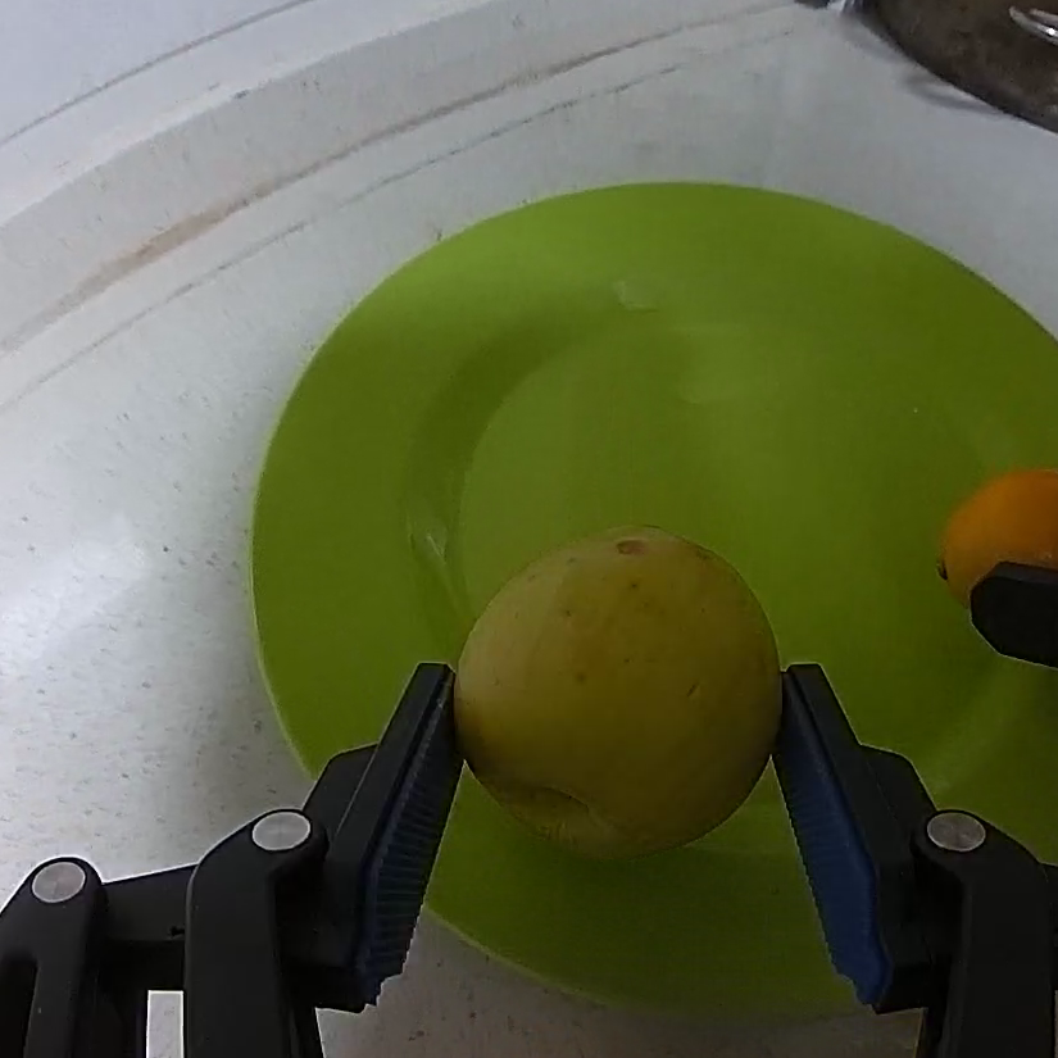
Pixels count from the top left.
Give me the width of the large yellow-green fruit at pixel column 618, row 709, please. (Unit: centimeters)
~4.5 cm.
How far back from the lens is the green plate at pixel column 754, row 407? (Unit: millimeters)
~202 mm.
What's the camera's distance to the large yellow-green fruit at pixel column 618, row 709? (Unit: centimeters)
~9.5 cm.
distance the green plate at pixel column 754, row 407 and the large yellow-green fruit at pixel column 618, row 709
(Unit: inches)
~4.8 in.
